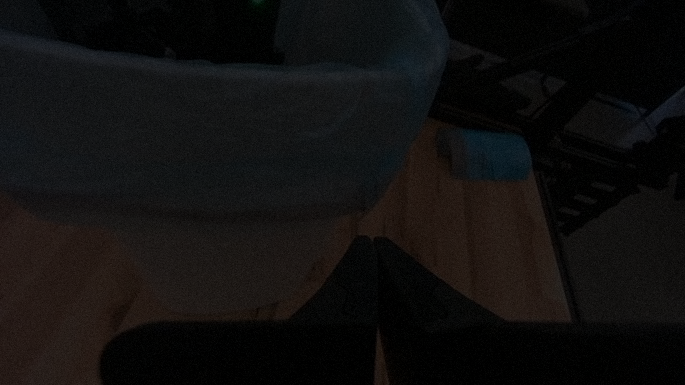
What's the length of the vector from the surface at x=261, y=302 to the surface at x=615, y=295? 174.4 cm or so.
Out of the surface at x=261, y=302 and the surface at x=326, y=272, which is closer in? the surface at x=261, y=302
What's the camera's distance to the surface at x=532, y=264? About 47.6 cm.
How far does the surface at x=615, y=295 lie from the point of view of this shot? It's about 149.1 cm away.
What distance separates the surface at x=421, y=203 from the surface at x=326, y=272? approx 17.9 cm
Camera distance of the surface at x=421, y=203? Estimated at 49.2 cm.
